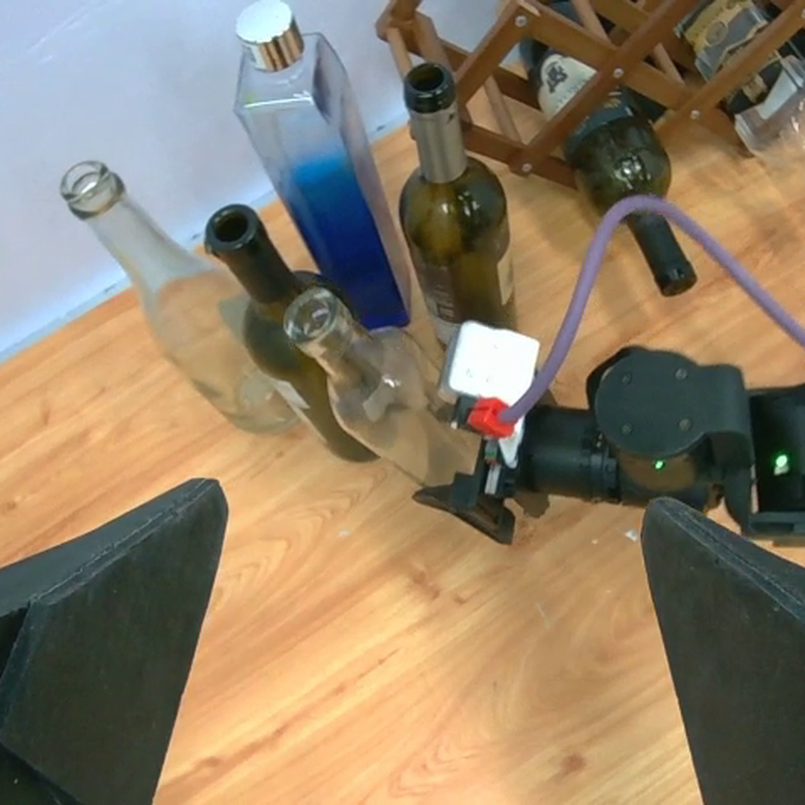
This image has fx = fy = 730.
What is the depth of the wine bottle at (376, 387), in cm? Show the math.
True size ≈ 5.8 cm
Endpoints: (336, 411), (424, 359)
Apparent size = √((424 - 336)² + (411 - 359)²) = 102 px
Depth = focal length × true size / apparent size = 730 × 5.8 / 102 = 41.5 cm
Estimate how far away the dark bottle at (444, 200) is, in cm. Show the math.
True size ≈ 7.0 cm
Endpoints: (399, 211), (502, 188)
Apparent size = √((502 - 399)² + (211 - 188)²) = 106 px
Depth = focal length × true size / apparent size = 730 × 7.0 / 106 = 48.2 cm
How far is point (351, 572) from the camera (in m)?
0.592
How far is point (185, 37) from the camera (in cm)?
59.9
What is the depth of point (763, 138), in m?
0.611
